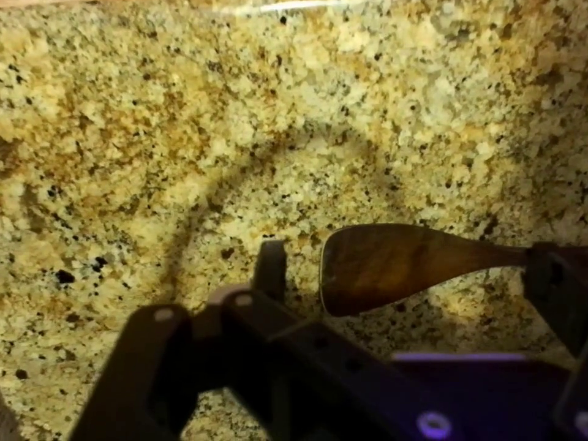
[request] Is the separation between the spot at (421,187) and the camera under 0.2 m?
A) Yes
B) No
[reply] B) No
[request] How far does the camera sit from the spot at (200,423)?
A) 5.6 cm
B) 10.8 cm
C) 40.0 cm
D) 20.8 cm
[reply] C) 40.0 cm
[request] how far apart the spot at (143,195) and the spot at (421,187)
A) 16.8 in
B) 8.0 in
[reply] B) 8.0 in
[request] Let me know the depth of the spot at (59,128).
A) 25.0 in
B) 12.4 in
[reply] B) 12.4 in
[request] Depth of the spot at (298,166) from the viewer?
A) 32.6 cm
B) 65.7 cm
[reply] A) 32.6 cm
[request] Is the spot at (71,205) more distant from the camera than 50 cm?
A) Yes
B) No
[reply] B) No
